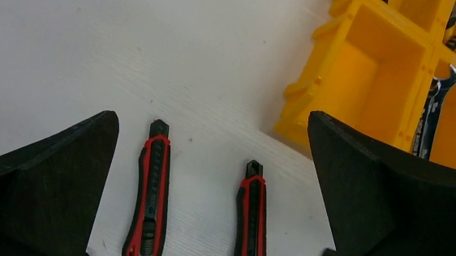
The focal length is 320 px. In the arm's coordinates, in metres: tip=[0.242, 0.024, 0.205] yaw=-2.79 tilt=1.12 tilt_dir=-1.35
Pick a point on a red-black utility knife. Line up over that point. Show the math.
Red-black utility knife: pixel (144, 245)
Spot straight below the gripper: (169, 136)
Offset right in the image ≈ -0.022 m
Offset up in the image ≈ -0.106 m
Image right, in the arm's axes = (cos(yaw), sin(yaw)) = (cos(-2.79), sin(-2.79)) = (-0.939, -0.344)
Image up, in the arm's axes = (-sin(yaw), cos(yaw)) = (0.344, -0.939)
Move = offset right × image right + offset up × image up = -0.022 × (-0.939, -0.344) + (-0.106) × (0.344, -0.939) = (-0.016, 0.107) m
Target = tip + move = (0.242, 0.024) + (-0.016, 0.107) = (0.226, 0.131) m
Length of the move = √((-0.016)² + 0.107²) = 0.108 m
Already lined up (within 0.02 m)? 0.108 ≥ 0.02, so no
